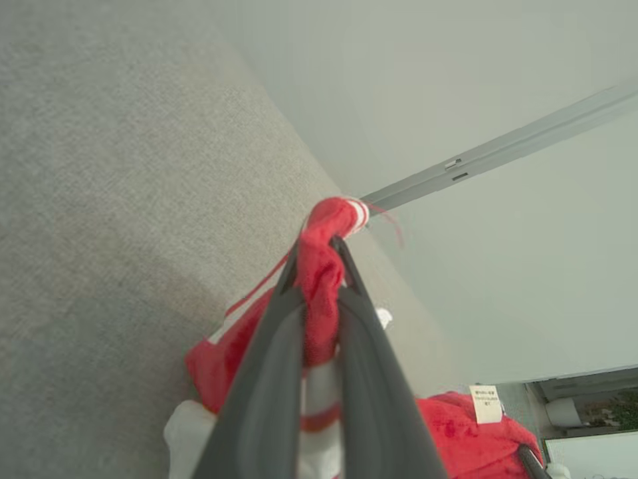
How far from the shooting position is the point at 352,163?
2.494 feet

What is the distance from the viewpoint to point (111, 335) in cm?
15.0

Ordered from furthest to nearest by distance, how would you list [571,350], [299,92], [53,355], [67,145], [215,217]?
[571,350], [299,92], [215,217], [67,145], [53,355]

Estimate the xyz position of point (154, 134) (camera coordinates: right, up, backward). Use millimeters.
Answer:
(-106, 68, -203)

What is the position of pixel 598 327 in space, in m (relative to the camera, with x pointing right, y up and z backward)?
(0.856, -0.270, -0.990)

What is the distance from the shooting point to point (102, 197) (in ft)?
0.54

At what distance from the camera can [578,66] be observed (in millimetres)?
555

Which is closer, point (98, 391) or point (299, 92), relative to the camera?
point (98, 391)

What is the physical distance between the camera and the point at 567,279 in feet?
2.92

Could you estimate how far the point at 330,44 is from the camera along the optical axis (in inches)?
23.40

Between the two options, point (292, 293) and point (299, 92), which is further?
point (299, 92)

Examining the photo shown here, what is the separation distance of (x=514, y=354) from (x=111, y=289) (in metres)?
1.33

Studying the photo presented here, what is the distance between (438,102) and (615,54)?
11.71 inches

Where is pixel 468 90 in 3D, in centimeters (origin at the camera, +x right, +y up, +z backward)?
(28.7, 28.5, -61.4)

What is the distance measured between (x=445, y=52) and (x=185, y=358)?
2.115 ft

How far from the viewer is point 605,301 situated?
0.91 metres

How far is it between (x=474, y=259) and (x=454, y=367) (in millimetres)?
414

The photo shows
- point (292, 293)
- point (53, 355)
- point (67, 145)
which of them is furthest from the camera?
point (67, 145)

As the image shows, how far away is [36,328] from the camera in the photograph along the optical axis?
0.418 feet

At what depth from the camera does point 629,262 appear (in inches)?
32.10

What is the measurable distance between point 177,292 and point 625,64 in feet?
2.58

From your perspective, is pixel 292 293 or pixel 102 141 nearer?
pixel 292 293

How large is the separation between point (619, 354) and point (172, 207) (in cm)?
143.1
